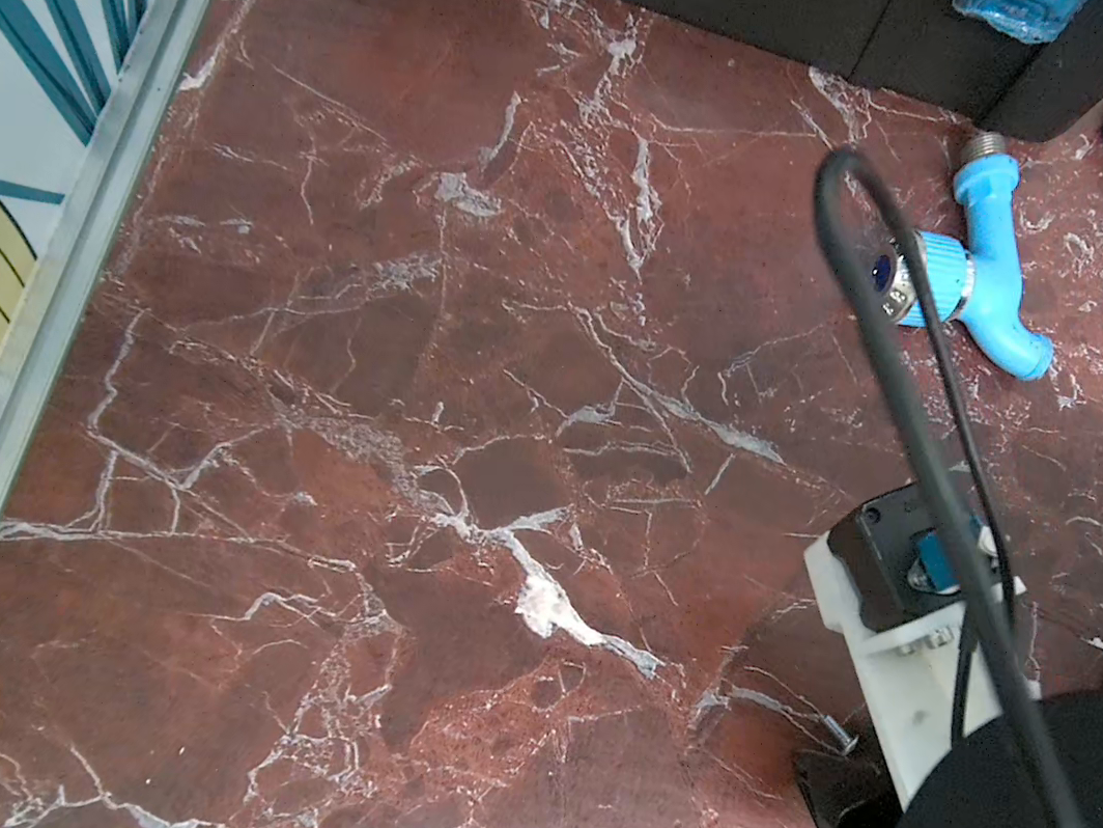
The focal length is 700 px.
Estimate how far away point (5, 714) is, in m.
0.270
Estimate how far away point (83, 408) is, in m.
0.293
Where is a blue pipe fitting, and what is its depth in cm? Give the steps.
Pixel: (976, 279)
Opposite edges: (962, 167), (1000, 368)
Size in the image = √((1000 − 962)² + (368 − 167)²) = 205 px
Actual size ≈ 9.2 cm
Distance = focal length × actual size / size in the image = 700 × 9.2 / 205 = 31.4 cm
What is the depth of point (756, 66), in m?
0.351
